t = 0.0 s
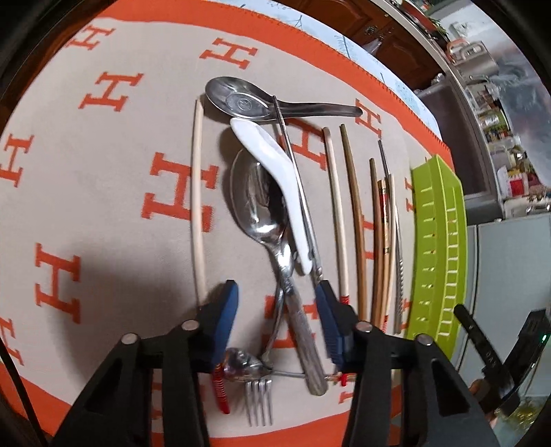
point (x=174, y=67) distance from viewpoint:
12.4 centimetres
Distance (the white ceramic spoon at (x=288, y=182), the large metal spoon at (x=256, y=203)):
2.4 centimetres
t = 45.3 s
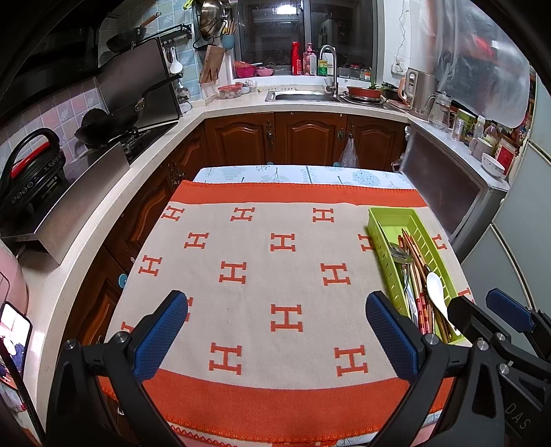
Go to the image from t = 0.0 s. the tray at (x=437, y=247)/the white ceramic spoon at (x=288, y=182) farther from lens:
the tray
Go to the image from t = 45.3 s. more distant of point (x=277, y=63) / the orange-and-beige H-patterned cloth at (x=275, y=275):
point (x=277, y=63)
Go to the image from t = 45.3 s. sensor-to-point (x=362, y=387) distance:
21.0 centimetres
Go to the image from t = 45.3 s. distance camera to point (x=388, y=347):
7.5 centimetres
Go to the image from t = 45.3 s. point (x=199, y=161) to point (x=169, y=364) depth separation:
69.5 centimetres
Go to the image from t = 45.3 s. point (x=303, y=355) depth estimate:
25.2 centimetres
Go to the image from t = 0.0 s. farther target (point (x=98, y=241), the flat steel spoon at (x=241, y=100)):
the flat steel spoon at (x=241, y=100)
